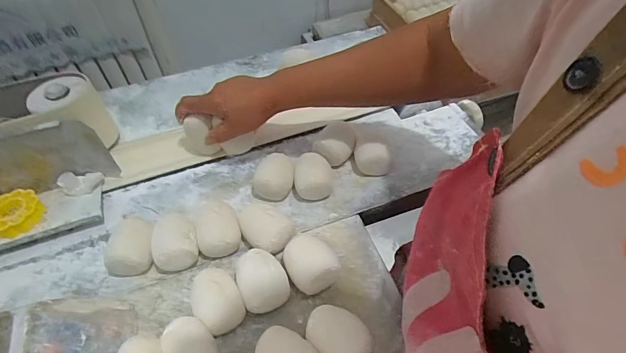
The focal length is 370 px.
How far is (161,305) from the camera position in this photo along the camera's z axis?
408mm

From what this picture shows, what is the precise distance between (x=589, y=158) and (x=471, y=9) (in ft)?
0.580

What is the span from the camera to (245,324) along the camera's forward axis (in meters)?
0.391

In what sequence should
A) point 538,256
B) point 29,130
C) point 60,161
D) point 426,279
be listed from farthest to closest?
point 60,161
point 29,130
point 426,279
point 538,256

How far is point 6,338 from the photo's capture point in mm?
319

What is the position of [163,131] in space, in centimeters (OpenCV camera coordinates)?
(-23.9, -7.2, 58.3)

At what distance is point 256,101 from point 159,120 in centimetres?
22.8

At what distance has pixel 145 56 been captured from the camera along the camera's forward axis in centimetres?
122.2

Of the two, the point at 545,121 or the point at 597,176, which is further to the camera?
the point at 545,121

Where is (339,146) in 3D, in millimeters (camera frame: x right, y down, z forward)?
(36, -41, 505)

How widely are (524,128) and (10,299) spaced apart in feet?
1.765

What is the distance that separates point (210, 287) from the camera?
0.372 metres

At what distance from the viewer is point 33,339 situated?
321 millimetres

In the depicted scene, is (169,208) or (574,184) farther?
(169,208)

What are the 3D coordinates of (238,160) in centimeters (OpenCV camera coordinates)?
(-10.9, -2.3, 53.5)

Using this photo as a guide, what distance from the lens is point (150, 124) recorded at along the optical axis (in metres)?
0.592

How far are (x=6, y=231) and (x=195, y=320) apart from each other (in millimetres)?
279

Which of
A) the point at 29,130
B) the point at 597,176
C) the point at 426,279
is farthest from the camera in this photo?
the point at 29,130

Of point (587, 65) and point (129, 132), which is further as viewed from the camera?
point (129, 132)

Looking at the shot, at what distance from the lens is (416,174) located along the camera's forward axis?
0.512 metres

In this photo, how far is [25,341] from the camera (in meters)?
0.316

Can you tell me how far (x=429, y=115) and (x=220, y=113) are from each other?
321 mm

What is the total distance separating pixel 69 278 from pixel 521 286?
464mm
